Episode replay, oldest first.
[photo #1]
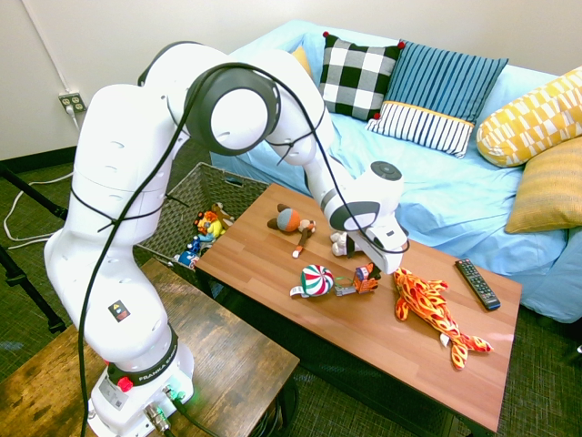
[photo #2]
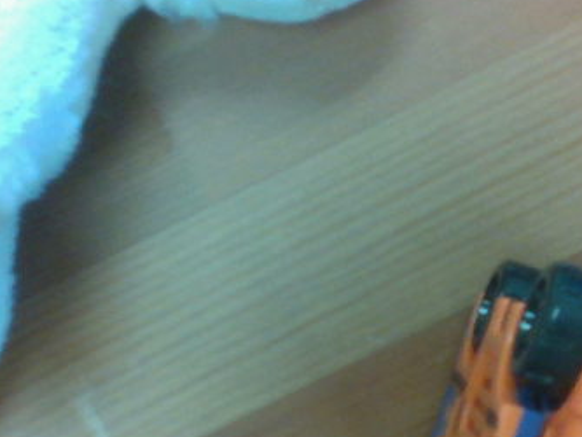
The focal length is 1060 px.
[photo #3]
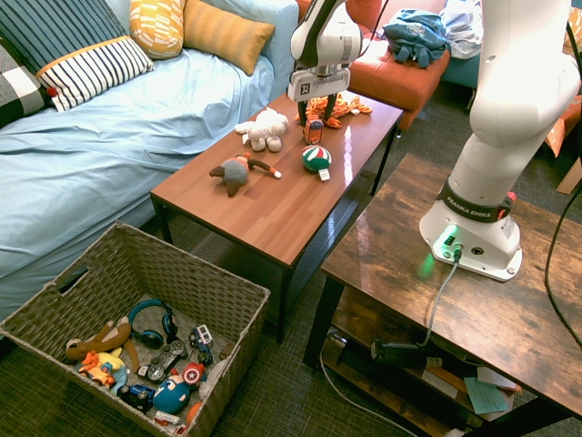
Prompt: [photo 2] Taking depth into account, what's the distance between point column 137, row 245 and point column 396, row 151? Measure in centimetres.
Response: 5.6

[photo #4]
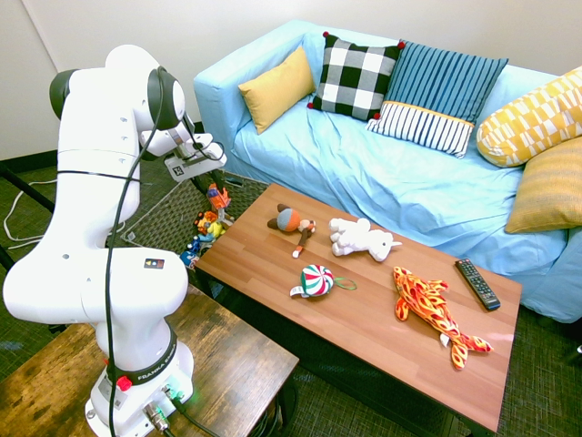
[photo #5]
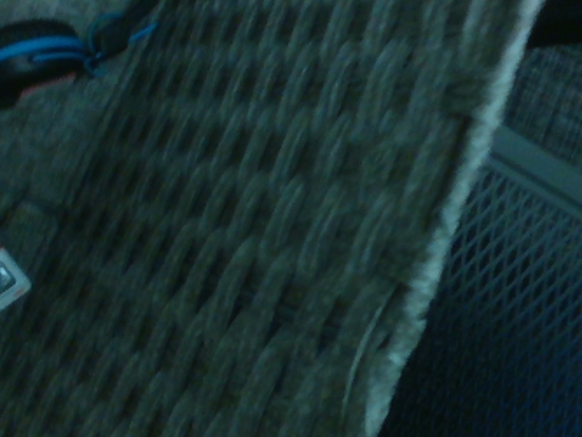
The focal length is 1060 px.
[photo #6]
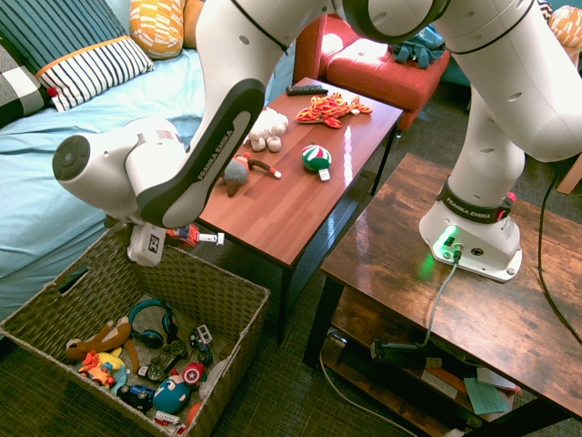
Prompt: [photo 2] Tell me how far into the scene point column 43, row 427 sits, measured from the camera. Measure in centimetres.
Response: 21.4

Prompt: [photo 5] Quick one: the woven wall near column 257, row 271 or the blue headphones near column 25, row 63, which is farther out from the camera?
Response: blue headphones

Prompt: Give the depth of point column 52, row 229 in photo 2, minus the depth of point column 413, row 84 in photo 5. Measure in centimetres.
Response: -13.3

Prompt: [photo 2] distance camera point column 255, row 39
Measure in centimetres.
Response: 21.5

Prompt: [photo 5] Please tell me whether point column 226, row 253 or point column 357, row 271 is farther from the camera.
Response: point column 226, row 253

